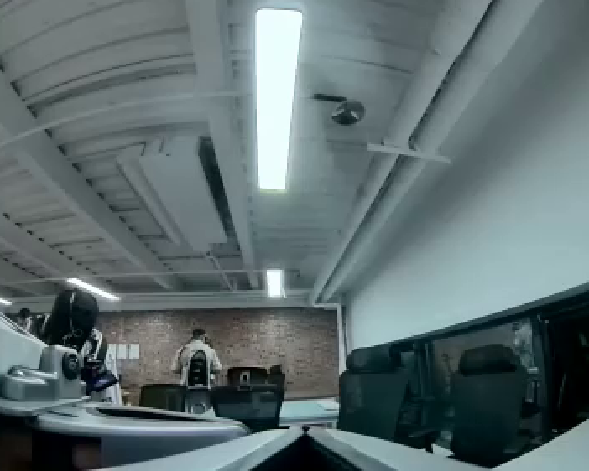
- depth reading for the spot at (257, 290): 417 cm
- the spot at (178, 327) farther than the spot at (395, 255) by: 87 cm
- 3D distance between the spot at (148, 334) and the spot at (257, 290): 199 cm
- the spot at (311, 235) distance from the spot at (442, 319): 195 cm
